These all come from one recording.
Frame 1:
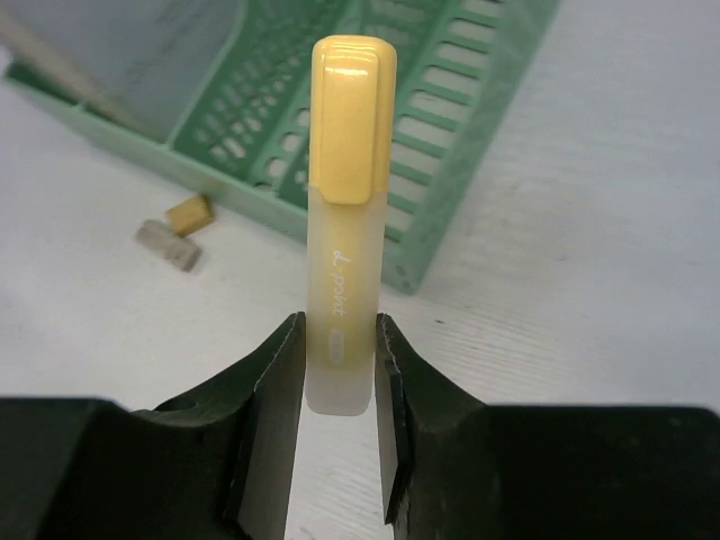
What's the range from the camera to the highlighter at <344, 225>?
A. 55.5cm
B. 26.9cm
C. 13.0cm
C
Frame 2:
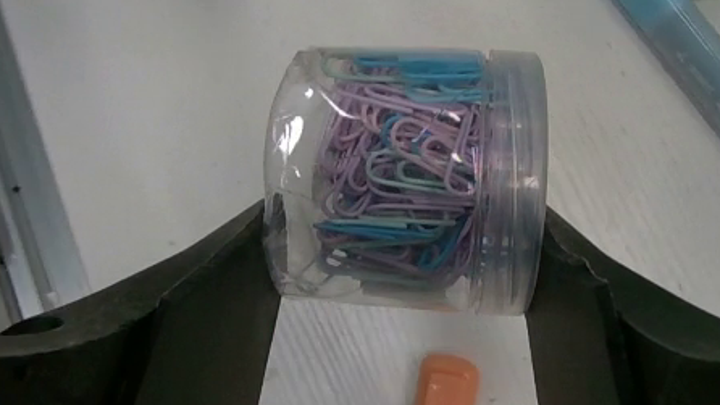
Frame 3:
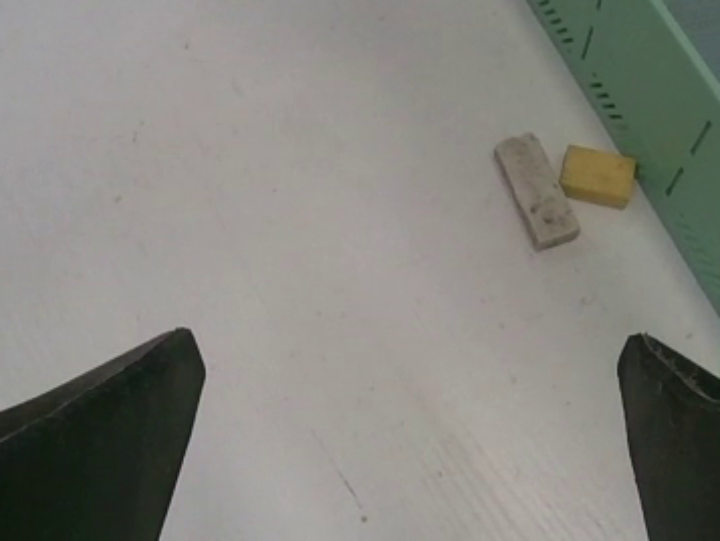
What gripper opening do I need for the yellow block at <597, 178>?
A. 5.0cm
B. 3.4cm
B
